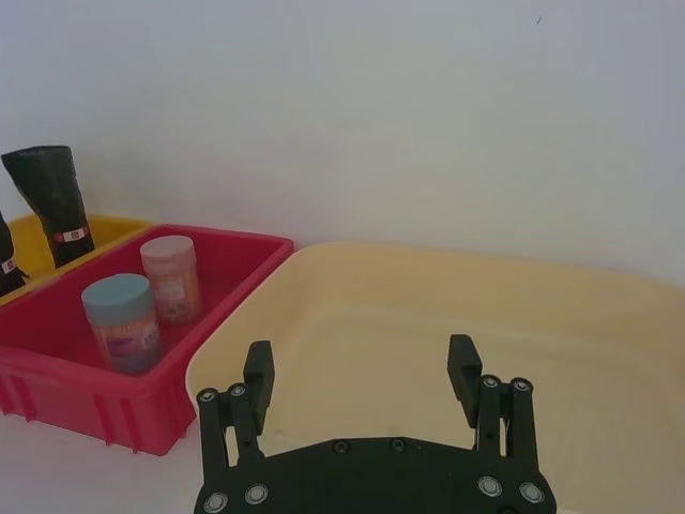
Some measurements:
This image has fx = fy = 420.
Prompt: Which of the spot at (84, 456) and the spot at (549, 243) is at the greater distance from the camera?
Response: The spot at (549, 243)

Prompt: From the camera's point of view, which is nearer: the spot at (299, 114) or the spot at (14, 147)?
Response: The spot at (299, 114)

Prompt: When you look at this photo, can you tell me which of the two, the spot at (478, 337) or the spot at (360, 479), is positioned farther away from the camera that took it?
Response: The spot at (478, 337)

Prompt: What's the range from the camera to the spot at (300, 157), in mm?
Response: 423 mm

Prompt: how far between the spot at (14, 147) and the spot at (478, 337)
Give it in mm.
Response: 584 mm

Prompt: What is the distance between the spot at (360, 479) and the spot at (549, 243), measured point to point, in mm?
Response: 339 mm

